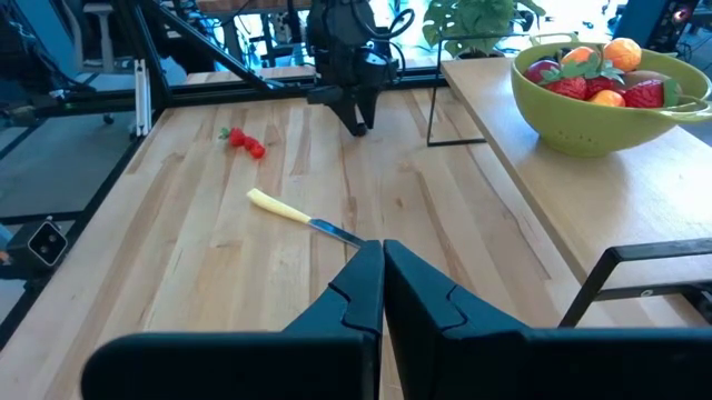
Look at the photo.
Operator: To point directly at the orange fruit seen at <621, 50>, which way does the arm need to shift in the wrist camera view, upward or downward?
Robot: up
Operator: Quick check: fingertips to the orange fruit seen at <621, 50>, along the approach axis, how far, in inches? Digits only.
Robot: 8.6
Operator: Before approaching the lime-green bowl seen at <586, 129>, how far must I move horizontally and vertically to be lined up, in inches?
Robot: 7.0 to the right / 0.2 up
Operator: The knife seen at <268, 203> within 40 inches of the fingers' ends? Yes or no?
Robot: Yes.
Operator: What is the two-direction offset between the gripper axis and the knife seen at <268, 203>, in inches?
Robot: 5.2 to the left / 5.1 down
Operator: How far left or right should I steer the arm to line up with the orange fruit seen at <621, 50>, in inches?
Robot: 8.1 to the right
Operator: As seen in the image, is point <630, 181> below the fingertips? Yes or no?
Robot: No.
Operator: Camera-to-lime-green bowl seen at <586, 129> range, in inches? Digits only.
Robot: 11.5
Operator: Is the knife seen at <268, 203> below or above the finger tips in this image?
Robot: Above.
